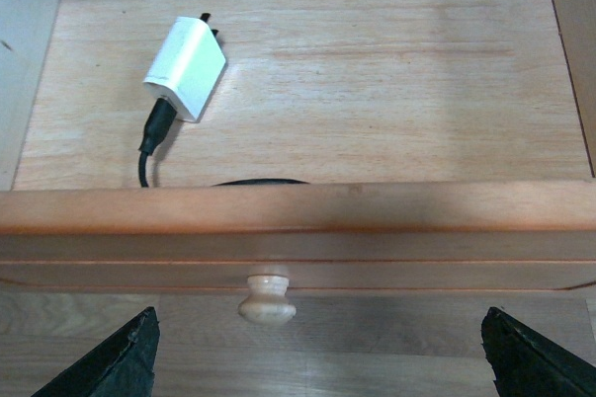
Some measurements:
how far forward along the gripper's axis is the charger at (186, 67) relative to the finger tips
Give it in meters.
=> 0.152m
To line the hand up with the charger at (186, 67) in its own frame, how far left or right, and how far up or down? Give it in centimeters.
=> 6.0cm to the left, 3.9cm up
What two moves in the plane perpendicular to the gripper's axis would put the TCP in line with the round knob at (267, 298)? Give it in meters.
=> 0.013m to the left, 0.035m down
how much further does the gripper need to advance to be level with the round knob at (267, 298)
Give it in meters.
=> 0.048m
